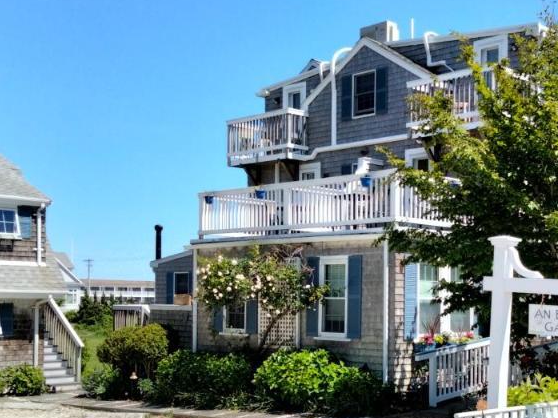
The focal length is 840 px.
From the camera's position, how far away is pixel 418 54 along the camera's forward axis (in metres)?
24.6

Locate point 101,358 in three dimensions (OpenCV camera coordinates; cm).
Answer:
(-417, 357, 2037)

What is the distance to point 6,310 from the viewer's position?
2435 cm

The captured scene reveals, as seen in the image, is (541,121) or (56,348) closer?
(541,121)

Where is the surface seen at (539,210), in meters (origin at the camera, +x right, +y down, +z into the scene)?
(3.64, 0.00, 11.45)

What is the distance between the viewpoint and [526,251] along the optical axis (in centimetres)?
1182

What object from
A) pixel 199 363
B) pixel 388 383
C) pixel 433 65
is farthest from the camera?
pixel 433 65

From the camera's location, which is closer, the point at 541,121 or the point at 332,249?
the point at 541,121

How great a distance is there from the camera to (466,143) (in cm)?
1251

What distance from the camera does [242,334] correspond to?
18751 mm

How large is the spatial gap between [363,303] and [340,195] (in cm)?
232

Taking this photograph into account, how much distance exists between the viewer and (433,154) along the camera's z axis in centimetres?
1731

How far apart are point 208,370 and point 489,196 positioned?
8261mm

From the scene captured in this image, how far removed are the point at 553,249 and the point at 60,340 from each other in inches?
687

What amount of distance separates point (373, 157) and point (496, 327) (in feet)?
52.6

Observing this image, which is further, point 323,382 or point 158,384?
point 158,384

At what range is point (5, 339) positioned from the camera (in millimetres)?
24165

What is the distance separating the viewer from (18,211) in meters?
25.9

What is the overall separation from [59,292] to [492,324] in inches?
739

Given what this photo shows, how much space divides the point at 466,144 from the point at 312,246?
19.1ft

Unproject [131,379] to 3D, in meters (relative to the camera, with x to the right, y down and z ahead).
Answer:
(-3.44, 4.02, 20.03)

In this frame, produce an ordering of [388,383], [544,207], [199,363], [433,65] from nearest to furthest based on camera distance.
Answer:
[544,207]
[388,383]
[199,363]
[433,65]

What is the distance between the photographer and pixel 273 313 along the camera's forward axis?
697 inches
